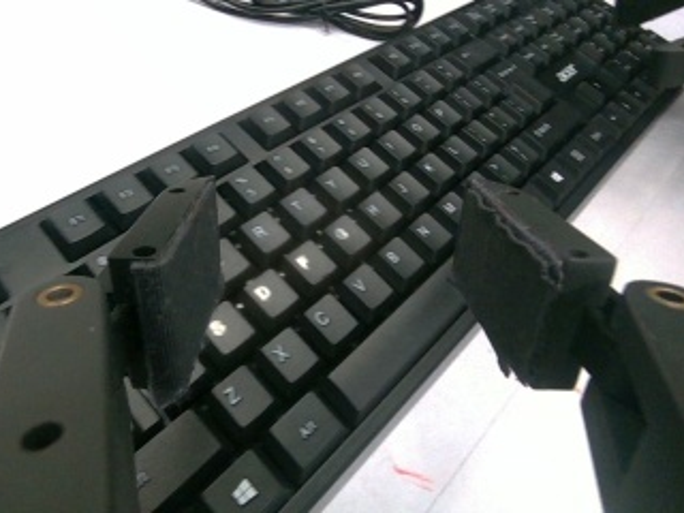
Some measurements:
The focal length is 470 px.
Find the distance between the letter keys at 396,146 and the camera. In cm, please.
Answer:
Around 20.1 centimeters.
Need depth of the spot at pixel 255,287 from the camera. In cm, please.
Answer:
Around 15.0 centimeters.
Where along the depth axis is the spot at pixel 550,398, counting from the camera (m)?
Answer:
Around 0.179 meters.
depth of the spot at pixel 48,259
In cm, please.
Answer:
Around 13.9 centimeters.
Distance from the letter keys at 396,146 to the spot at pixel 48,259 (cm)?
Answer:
Around 14.0 centimeters.
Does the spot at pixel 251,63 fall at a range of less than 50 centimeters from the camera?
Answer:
Yep.
